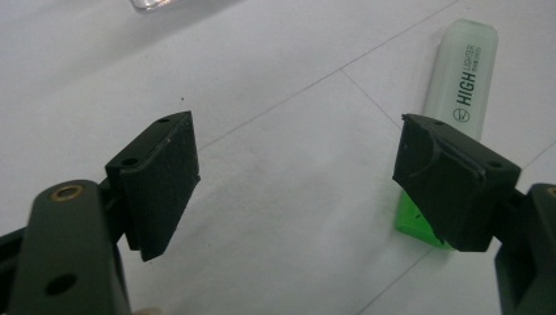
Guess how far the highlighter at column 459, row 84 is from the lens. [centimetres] 13.3 centimetres
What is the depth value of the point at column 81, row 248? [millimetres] 54 millimetres
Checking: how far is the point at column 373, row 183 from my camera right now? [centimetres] 12.7 centimetres
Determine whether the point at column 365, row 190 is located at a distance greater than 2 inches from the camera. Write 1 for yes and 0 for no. 1
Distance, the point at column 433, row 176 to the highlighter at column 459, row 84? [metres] 0.073 metres
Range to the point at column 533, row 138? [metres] 0.135 metres
